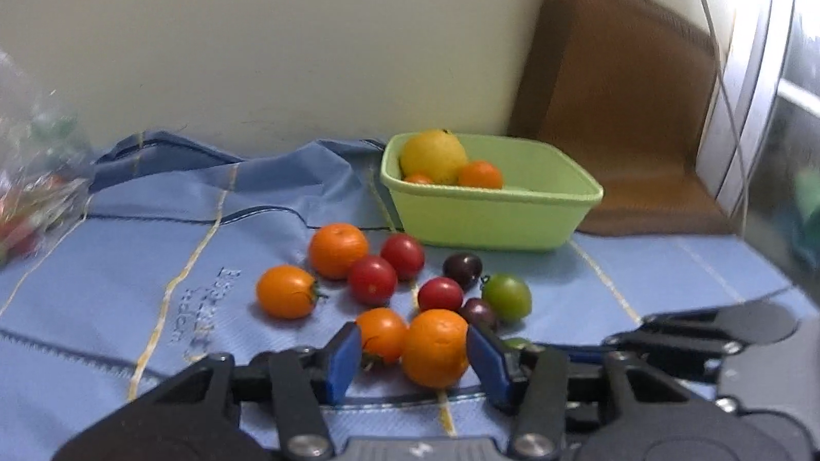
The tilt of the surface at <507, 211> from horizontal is 73 degrees.
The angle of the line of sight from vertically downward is 60 degrees.
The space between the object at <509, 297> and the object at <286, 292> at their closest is 9.4 cm.
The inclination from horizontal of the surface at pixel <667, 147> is 88 degrees.
